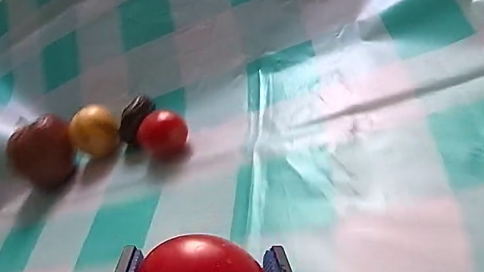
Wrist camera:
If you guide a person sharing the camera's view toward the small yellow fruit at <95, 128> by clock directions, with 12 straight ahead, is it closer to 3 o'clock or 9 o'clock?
9 o'clock.
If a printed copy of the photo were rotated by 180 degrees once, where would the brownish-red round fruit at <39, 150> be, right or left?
Right.
